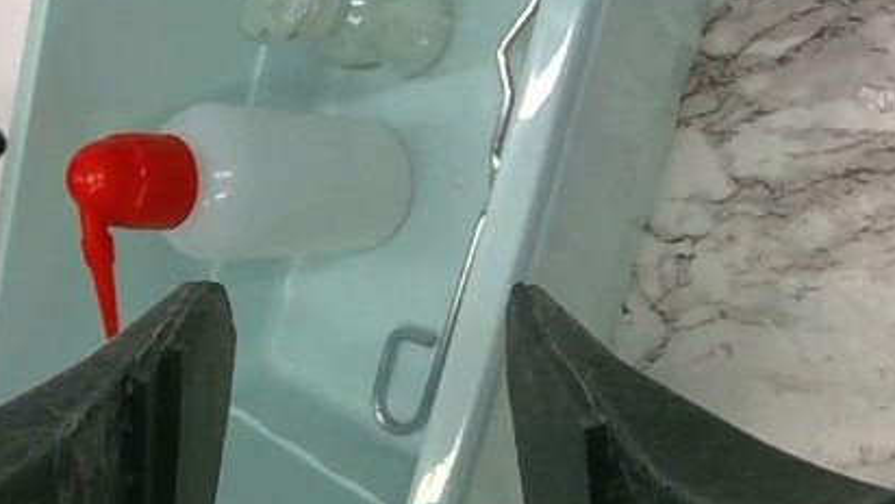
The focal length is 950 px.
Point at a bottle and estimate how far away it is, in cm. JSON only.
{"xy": [255, 181], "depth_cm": 33.9}
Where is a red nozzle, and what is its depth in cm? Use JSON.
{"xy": [133, 179], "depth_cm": 30.9}
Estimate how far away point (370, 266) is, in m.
0.424
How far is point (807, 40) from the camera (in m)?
0.318
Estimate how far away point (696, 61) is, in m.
0.341
